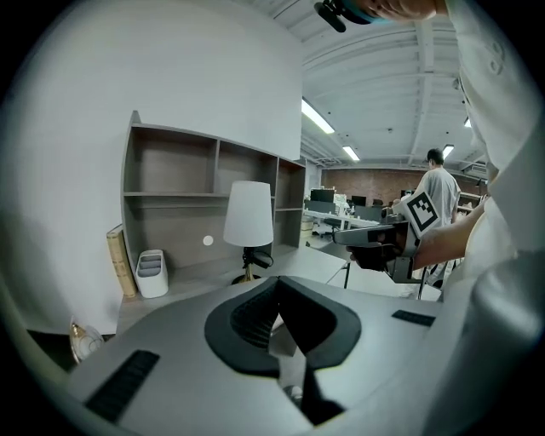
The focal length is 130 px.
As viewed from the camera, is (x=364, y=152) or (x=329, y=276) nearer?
(x=329, y=276)

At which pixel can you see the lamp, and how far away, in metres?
(249,214), 0.342 metres

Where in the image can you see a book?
[117,260]

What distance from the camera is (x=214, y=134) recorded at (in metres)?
0.518

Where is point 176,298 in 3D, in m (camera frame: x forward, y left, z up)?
(0.333, 0.333, -0.280)

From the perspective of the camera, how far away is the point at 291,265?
2.133 feet

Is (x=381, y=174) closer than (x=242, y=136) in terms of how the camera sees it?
No

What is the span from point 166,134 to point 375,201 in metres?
4.127

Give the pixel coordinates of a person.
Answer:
(438,192)

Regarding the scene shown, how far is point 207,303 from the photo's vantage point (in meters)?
0.064

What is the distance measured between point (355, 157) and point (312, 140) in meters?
1.542

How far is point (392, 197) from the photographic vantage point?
13.098ft

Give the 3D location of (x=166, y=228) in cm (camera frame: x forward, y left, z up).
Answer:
(45.0, 45.6, -5.0)

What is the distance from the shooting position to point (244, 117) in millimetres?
598

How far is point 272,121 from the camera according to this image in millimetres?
721

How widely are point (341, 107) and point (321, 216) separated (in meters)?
2.416

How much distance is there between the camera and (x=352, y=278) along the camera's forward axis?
165.3 cm

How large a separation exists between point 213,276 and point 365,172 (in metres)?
6.028

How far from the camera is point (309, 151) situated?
4.122 meters
